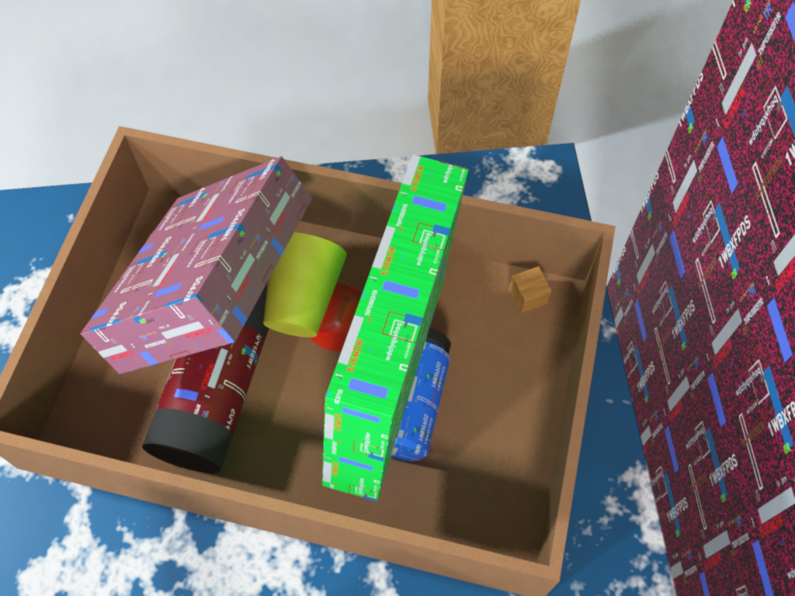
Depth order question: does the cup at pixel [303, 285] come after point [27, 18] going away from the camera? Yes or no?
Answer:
no
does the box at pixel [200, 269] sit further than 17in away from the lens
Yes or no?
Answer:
yes
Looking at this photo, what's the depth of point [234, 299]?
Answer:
33.4in
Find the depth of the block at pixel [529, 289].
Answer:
42.1in
